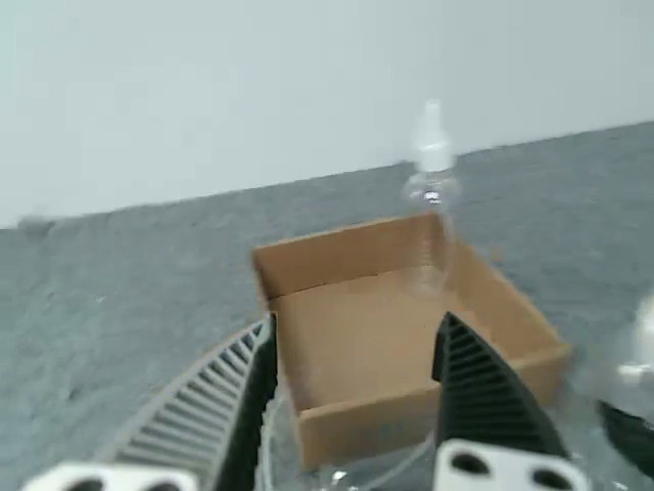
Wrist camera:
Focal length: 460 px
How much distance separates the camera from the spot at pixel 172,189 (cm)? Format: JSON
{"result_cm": 60.4}

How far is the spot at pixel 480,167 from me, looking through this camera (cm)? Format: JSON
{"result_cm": 59.3}

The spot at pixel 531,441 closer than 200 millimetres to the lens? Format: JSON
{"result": true}

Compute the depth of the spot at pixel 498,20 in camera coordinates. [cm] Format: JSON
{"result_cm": 52.8}

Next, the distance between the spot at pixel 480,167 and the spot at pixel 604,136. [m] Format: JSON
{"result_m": 0.175}

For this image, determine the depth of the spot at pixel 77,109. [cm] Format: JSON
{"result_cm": 53.1}

